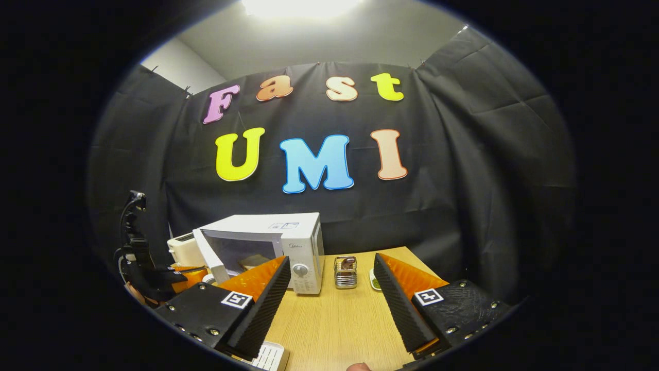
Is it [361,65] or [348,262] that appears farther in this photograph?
[361,65]

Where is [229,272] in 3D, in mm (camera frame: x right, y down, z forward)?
(-365, 339, 437)

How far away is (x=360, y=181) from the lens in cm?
79.2

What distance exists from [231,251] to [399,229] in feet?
2.557

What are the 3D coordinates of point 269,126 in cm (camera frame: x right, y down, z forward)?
(-33.9, -38.4, 79.5)

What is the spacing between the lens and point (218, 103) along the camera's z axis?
78.8cm

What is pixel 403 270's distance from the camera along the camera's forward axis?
107mm

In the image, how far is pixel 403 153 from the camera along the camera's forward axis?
79.4 centimetres

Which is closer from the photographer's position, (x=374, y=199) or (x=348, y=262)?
(x=348, y=262)

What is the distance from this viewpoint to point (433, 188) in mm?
766

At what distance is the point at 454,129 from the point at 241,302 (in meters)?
1.025

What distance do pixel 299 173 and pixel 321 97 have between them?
513mm

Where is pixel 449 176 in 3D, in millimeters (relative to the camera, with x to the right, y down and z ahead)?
(658, -74, 750)

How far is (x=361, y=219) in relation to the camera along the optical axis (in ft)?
2.557

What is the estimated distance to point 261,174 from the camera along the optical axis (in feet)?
2.579

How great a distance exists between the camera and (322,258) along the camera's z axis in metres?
0.569

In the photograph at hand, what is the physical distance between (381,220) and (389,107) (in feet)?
2.350

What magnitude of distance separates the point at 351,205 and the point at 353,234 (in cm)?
16.5

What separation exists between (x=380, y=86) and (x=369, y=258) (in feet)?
3.599

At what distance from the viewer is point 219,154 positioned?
0.776m

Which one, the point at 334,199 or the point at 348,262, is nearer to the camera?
the point at 348,262
